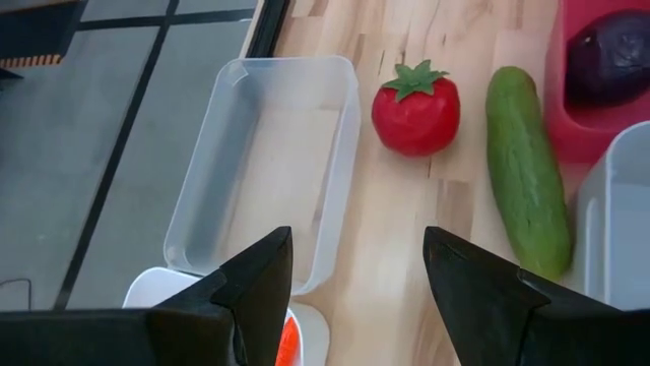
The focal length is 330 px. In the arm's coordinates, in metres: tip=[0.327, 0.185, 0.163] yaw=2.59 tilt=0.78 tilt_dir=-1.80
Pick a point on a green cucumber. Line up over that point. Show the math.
Green cucumber: at (522, 163)
Spot straight below the gripper: (407, 286)
Gap right in the image ≈ 0.088 m
Gap up in the image ≈ 0.073 m
Image right, in the arm's axes = (cos(yaw), sin(yaw)) = (cos(2.59), sin(2.59)) = (-0.852, 0.524)
Image up, in the arm's axes = (-sin(yaw), cos(yaw)) = (-0.524, -0.852)
Move = gap right × image right + gap up × image up = 0.088 × (-0.852, 0.524) + 0.073 × (-0.524, -0.852) = (-0.113, -0.016) m
Goal = tip + move = (0.327, 0.185) + (-0.113, -0.016) = (0.214, 0.169) m
Length of the move = √((-0.113)² + (-0.016)²) = 0.114 m
Lined up already (within 0.02 m)? 0.114 ≥ 0.02, so no
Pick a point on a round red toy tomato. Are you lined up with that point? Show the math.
Round red toy tomato: at (416, 105)
Spot straight below the gripper: (407, 286)
Gap right in the image ≈ 0.024 m
Gap up in the image ≈ 0.116 m
Image right, in the arm's axes = (cos(yaw), sin(yaw)) = (cos(2.59), sin(2.59)) = (-0.852, 0.524)
Image up, in the arm's axes = (-sin(yaw), cos(yaw)) = (-0.524, -0.852)
Move = gap right × image right + gap up × image up = 0.024 × (-0.852, 0.524) + 0.116 × (-0.524, -0.852) = (-0.081, -0.086) m
Goal = tip + move = (0.327, 0.185) + (-0.081, -0.086) = (0.246, 0.099) m
Length of the move = √((-0.081)² + (-0.086)²) = 0.118 m
Lined up (within 0.02 m)? 0.118 ≥ 0.02, so no
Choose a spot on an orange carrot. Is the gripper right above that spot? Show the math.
Orange carrot: at (289, 342)
Spot straight below the gripper: (407, 286)
Gap right in the image ≈ -0.092 m
Gap up in the image ≈ -0.040 m
Image right, in the arm's axes = (cos(yaw), sin(yaw)) = (cos(2.59), sin(2.59)) = (-0.852, 0.524)
Image up, in the arm's axes = (-sin(yaw), cos(yaw)) = (-0.524, -0.852)
Move = gap right × image right + gap up × image up = -0.092 × (-0.852, 0.524) + (-0.040) × (-0.524, -0.852) = (0.099, -0.014) m
Goal = tip + move = (0.327, 0.185) + (0.099, -0.014) = (0.426, 0.171) m
Length of the move = √(0.099² + (-0.014)²) = 0.100 m
Lined up (within 0.02 m)? 0.100 ≥ 0.02, so no
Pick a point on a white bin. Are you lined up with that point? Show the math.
White bin: at (269, 177)
Spot straight below the gripper: (407, 286)
Gap right in the image ≈ -0.122 m
Gap up in the image ≈ 0.105 m
Image right, in the arm's axes = (cos(yaw), sin(yaw)) = (cos(2.59), sin(2.59)) = (-0.852, 0.524)
Image up, in the arm's axes = (-sin(yaw), cos(yaw)) = (-0.524, -0.852)
Move = gap right × image right + gap up × image up = -0.122 × (-0.852, 0.524) + 0.105 × (-0.524, -0.852) = (0.049, -0.153) m
Goal = tip + move = (0.327, 0.185) + (0.049, -0.153) = (0.376, 0.032) m
Length of the move = √(0.049² + (-0.153)²) = 0.161 m
Lined up (within 0.02 m)? 0.161 ≥ 0.02, so no
